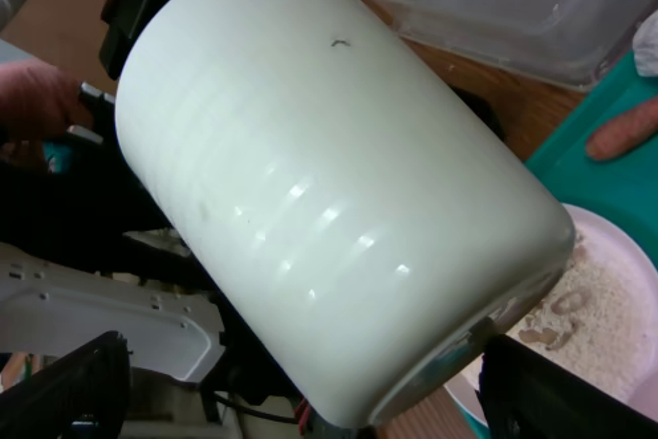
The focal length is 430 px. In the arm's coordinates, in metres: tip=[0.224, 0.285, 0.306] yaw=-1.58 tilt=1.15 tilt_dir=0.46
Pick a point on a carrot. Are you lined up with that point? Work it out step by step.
Carrot: pixel (621, 134)
Where the gripper would land if it went straight down: (633, 418)
Error right in the image ≈ 0.059 m (measured in the arm's xy plane; from this camera angle, the point appears left of the landing spot)
Error up in the image ≈ 0.192 m
Image right, in the arm's axes = (cos(yaw), sin(yaw)) = (cos(-1.58), sin(-1.58)) = (-0.009, -1.000)
Image up, in the arm's axes = (-sin(yaw), cos(yaw)) = (1.000, -0.009)
Move = error right · image right + error up · image up = 0.059 · (-0.009, -1.000) + 0.192 · (1.000, -0.009) = (0.191, -0.061) m
New position = tip + move = (0.224, 0.285) + (0.191, -0.061) = (0.415, 0.224) m
Distance to move = √(0.191² + (-0.061)²) = 0.201 m
Lined up (within 0.02 m)? 0.201 ≥ 0.02, so no
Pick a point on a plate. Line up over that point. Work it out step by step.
Plate: pixel (613, 248)
Where the gripper would land if it went straight down: (633, 418)
Error right in the image ≈ 0.026 m (measured in the arm's xy plane; from this camera angle, the point appears left of the landing spot)
Error up in the image ≈ 0.110 m
Image right, in the arm's axes = (cos(yaw), sin(yaw)) = (cos(-1.58), sin(-1.58)) = (-0.009, -1.000)
Image up, in the arm's axes = (-sin(yaw), cos(yaw)) = (1.000, -0.009)
Move = error right · image right + error up · image up = 0.026 · (-0.009, -1.000) + 0.110 · (1.000, -0.009) = (0.110, -0.027) m
New position = tip + move = (0.224, 0.285) + (0.110, -0.027) = (0.334, 0.258) m
Distance to move = √(0.110² + (-0.027)²) = 0.113 m
Lined up to begin with (within 0.02 m)? 0.113 ≥ 0.02, so no
